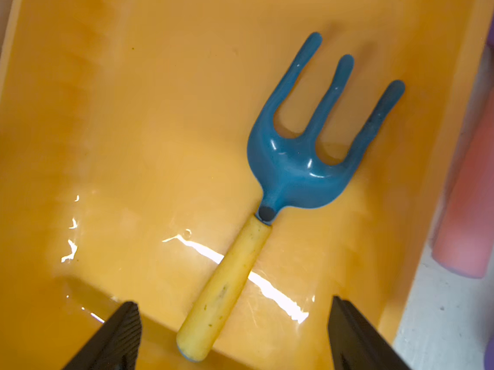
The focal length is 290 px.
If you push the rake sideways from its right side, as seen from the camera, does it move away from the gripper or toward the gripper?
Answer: Toward the gripper.
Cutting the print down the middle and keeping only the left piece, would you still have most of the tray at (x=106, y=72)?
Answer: Yes.
